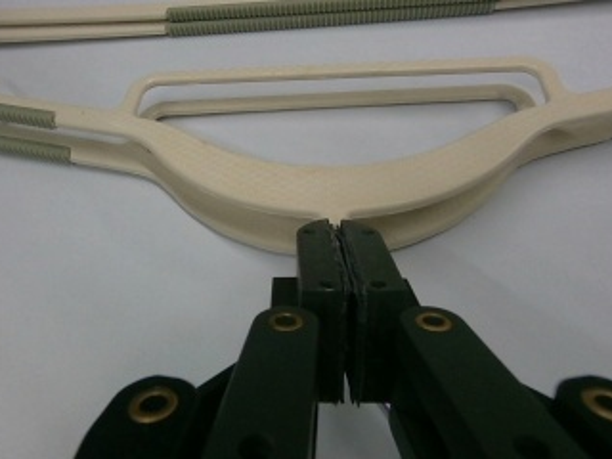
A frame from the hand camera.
the point at 224,65 distance from viewpoint: 181mm.
sensor-to-point at 415,278 distance: 125mm.
the point at 0,320 camera depth: 130mm.
lens-to-point at 272,238 distance: 119mm.
